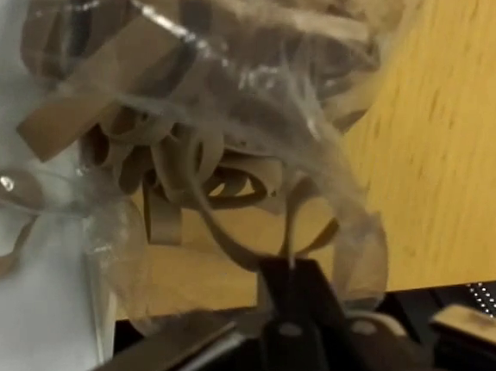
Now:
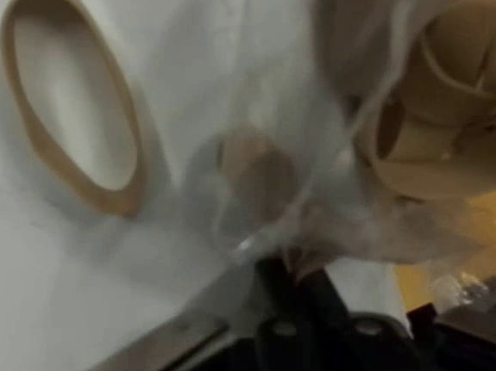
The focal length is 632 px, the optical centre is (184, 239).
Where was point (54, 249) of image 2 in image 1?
out of view
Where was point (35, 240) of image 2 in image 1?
out of view
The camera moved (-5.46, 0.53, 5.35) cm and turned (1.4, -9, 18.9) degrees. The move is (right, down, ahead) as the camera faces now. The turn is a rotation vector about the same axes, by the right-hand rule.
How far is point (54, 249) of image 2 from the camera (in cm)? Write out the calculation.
In image 1: out of view, so can't triangulate
Depth by eye ≈ 16.6 cm
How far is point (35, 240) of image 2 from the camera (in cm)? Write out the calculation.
In image 1: out of view, so can't triangulate
Depth by eye ≈ 16.4 cm
